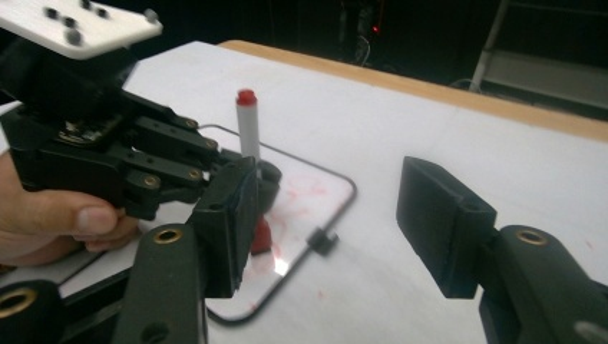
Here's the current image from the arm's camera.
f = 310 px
| depth reading for the point at (389, 26) (millimetres) | 1812 |
| larger camera distance the point at (92, 308) or the point at (59, 85) | point at (59, 85) |
| the point at (379, 134) camera distance (millimetres) | 351 |
| the point at (558, 25) distance from lens (millimetres) | 1226 |
| which farther the point at (118, 19) or the point at (347, 280) | point at (347, 280) |
| true distance the point at (379, 134) to the point at (389, 26) (millimetres) | 1719 |
| Euclidean the point at (118, 19)–the point at (347, 280) (millimetres) | 199 |
